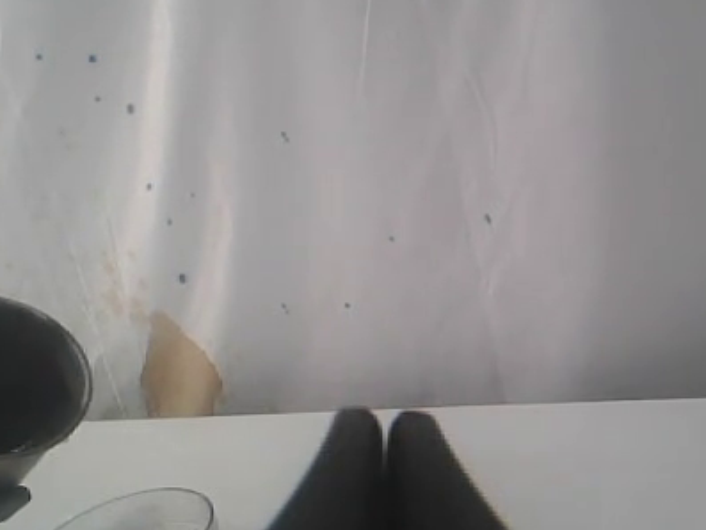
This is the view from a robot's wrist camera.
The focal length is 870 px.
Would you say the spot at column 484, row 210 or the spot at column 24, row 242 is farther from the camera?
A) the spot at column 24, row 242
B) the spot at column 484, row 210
A)
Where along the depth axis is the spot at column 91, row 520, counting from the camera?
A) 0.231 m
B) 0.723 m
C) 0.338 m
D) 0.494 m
D)
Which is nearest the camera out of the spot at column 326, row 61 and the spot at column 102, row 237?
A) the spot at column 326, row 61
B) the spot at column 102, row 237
A)
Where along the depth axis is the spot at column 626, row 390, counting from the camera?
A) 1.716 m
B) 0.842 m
B)
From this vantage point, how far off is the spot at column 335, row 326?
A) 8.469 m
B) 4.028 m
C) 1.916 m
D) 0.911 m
D)
